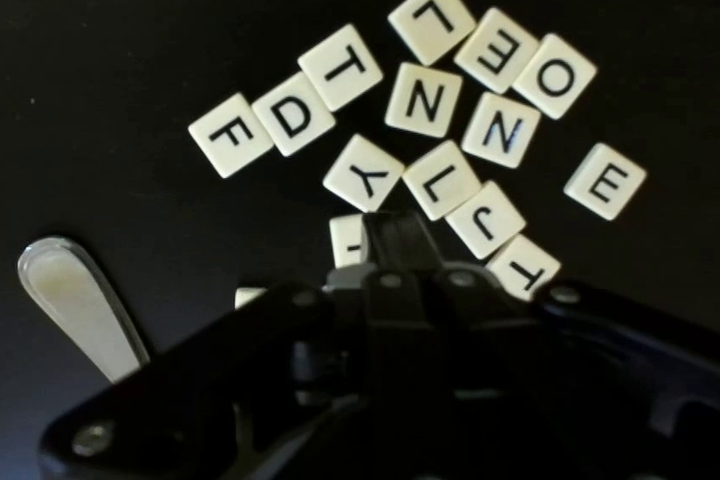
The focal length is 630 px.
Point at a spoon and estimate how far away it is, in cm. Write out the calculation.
Position in the image: (77, 306)
Opposite edges: (60, 328), (111, 284)
Size in the image = √((111 − 60)² + (328 − 284)²) = 67 px
Actual size ≈ 2.2 cm
Distance from the camera = focal length × actual size ÷ size in the image = 630 × 2.2 ÷ 67 = 20.7 cm
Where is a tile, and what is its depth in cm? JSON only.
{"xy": [343, 240], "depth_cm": 19.5}
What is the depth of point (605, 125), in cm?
19.1
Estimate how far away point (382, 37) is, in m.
0.181
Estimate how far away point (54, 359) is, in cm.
20.2
